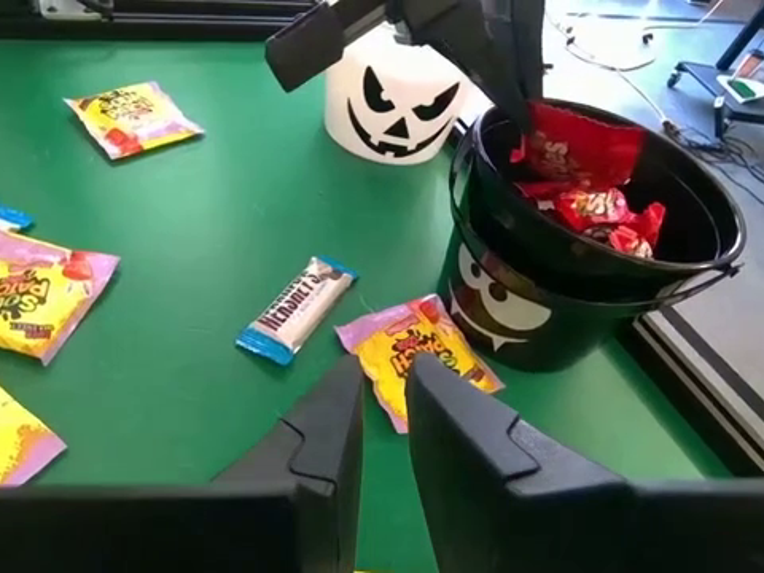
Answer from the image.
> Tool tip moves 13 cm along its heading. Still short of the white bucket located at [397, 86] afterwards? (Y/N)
Y.
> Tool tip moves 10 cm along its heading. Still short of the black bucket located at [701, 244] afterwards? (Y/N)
Y.
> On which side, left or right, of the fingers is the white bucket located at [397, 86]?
Should be right.
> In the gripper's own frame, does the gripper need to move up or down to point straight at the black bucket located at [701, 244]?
It's down.
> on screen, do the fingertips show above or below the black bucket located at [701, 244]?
The fingertips appear below the black bucket located at [701, 244] in the 2D image.
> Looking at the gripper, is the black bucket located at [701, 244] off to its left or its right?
Confirmed: right.
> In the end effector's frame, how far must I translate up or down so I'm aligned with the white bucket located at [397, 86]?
Move the gripper 6.1 cm up.
